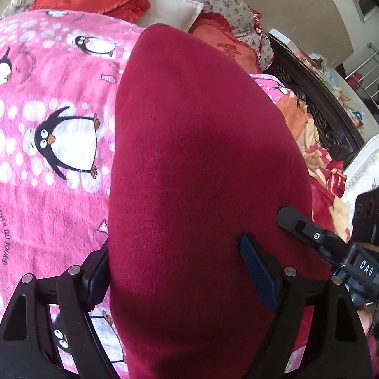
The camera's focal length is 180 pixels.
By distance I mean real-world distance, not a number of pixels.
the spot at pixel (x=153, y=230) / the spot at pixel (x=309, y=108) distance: 1.129 meters
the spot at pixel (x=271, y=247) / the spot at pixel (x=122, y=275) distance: 0.101 meters
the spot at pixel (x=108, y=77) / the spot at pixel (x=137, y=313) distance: 0.167 meters
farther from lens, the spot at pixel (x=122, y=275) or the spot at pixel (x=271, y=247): the spot at pixel (x=271, y=247)
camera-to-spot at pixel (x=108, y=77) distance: 0.116 meters
